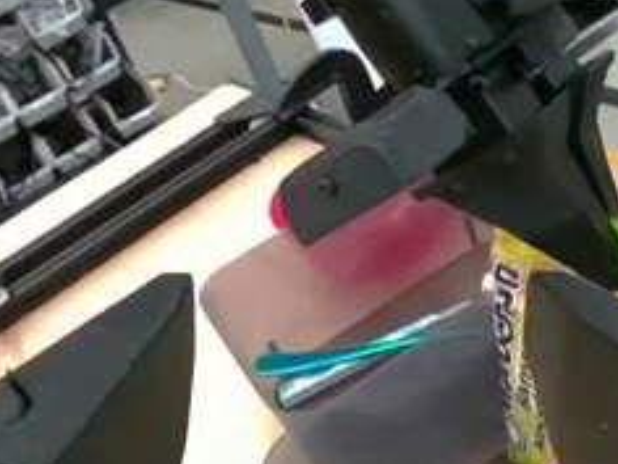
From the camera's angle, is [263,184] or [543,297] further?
[263,184]

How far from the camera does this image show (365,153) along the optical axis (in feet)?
0.730

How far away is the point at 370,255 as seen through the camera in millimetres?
522

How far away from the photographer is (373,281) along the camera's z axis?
527 millimetres

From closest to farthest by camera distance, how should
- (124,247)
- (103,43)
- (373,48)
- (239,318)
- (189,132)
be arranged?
(373,48)
(239,318)
(124,247)
(189,132)
(103,43)

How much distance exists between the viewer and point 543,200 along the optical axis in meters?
0.282

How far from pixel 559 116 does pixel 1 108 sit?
2097mm

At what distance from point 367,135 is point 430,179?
0.064 meters

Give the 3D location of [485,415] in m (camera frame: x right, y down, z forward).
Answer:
(0.081, 0.084, 0.404)

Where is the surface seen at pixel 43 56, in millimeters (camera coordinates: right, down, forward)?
(-709, -468, 2198)

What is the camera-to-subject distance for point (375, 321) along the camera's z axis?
0.522 metres

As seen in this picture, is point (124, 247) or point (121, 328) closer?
point (121, 328)

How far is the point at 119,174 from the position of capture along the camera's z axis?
815 millimetres

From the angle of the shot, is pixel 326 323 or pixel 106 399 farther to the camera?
pixel 326 323

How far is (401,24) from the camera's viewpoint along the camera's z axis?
0.267 metres

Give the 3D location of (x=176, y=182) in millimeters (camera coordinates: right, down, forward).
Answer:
(-115, -44, 729)

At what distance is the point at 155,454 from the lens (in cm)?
8.6

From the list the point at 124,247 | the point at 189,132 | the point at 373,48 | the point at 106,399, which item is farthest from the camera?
the point at 189,132

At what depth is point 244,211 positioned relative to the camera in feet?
2.247

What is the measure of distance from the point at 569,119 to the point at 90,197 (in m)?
0.582

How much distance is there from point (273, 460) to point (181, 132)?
1.794 ft

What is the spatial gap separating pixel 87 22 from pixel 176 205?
1.671 meters

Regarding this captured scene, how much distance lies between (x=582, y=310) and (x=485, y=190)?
0.198 m
